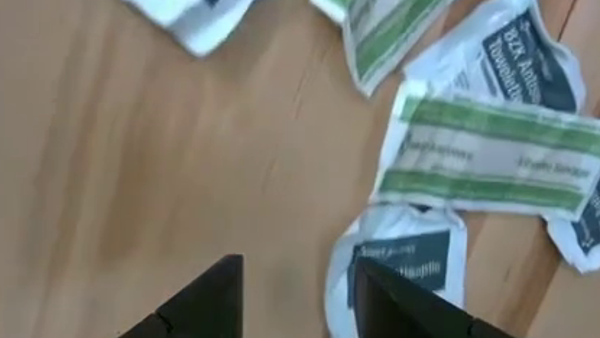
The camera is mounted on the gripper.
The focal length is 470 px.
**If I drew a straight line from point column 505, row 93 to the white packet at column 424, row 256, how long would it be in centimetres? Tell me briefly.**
Estimated: 5.4 centimetres.

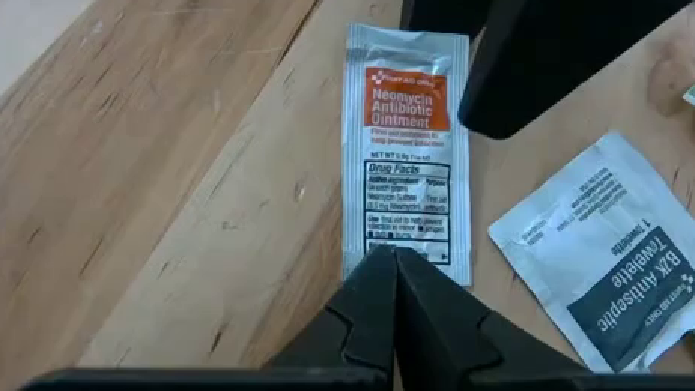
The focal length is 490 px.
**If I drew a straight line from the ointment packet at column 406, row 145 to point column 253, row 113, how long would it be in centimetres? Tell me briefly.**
Estimated: 3.0 centimetres.

